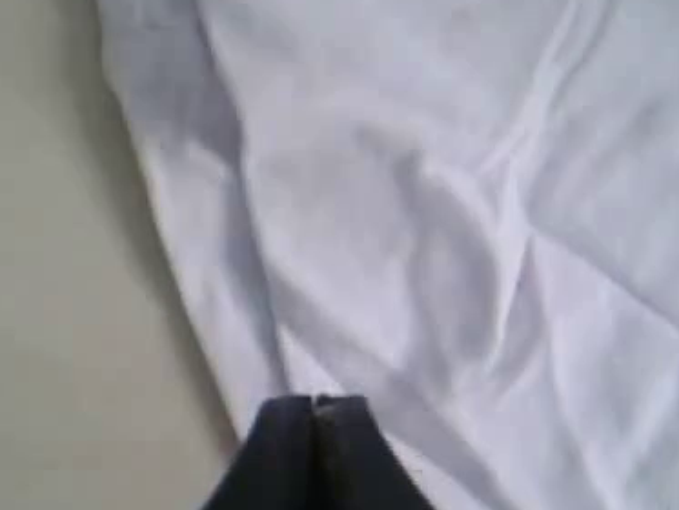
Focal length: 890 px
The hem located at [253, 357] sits 0.184 m from the camera.
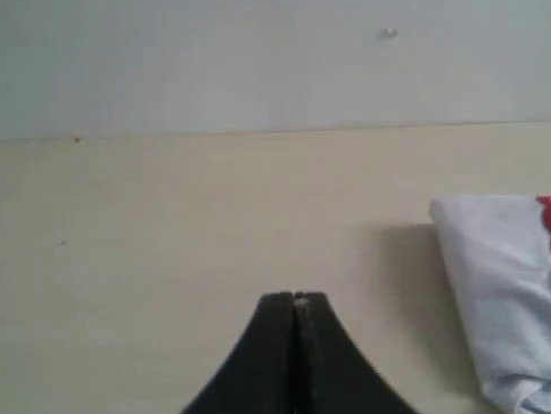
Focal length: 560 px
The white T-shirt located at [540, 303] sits 0.410 m from the camera.
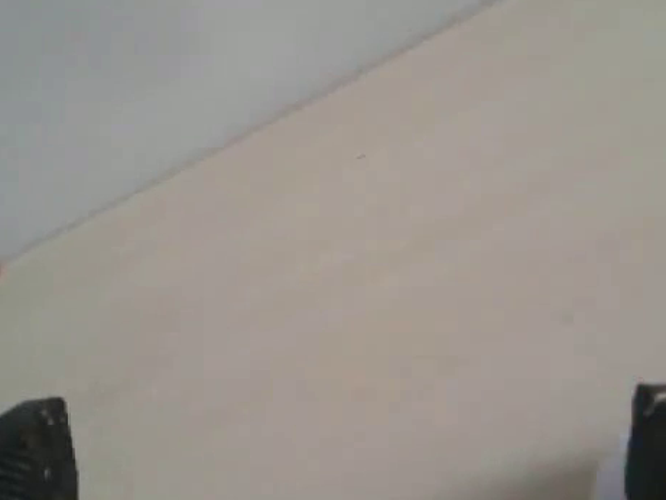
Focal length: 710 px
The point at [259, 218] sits 0.304 m from the camera.
